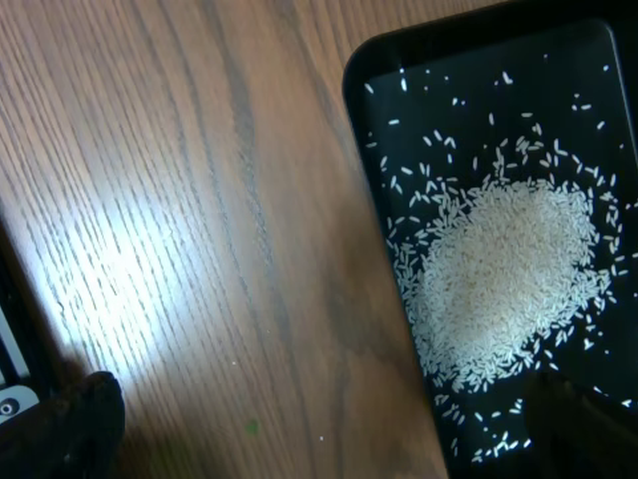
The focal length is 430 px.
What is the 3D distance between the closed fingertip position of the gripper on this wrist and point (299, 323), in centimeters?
16.2

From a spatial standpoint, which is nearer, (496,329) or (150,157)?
(150,157)

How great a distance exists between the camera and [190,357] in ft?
0.83

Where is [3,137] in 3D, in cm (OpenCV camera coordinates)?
(-17.1, -5.5, 23.2)

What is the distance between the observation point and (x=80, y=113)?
23.5 centimetres

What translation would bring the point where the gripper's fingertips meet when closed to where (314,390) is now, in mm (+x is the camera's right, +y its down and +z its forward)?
(-2, 57, 166)

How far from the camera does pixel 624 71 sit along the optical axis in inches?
10.02

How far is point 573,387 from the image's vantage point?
0.08 meters

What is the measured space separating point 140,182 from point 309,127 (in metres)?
0.10

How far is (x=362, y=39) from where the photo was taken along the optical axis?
0.801 ft

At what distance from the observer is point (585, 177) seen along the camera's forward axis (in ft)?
0.85

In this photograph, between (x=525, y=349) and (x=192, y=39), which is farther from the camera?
(x=525, y=349)

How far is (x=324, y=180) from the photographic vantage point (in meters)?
0.25

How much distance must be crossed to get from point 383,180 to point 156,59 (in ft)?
0.47

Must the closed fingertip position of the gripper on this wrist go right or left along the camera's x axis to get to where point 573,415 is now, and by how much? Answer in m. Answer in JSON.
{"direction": "right", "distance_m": 0.044}

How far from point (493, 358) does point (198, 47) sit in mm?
252

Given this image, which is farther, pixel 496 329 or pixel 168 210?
pixel 496 329

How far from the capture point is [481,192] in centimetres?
25.5

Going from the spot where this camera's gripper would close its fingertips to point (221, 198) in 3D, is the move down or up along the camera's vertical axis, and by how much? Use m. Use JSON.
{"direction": "up", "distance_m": 0.057}

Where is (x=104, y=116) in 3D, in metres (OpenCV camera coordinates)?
(-0.118, -0.067, 0.236)

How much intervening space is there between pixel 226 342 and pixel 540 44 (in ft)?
0.83

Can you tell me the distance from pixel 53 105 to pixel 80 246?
3.07 inches

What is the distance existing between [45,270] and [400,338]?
0.684 feet

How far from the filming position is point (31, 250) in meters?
0.24

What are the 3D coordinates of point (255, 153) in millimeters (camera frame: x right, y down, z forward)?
(-36, -48, 245)
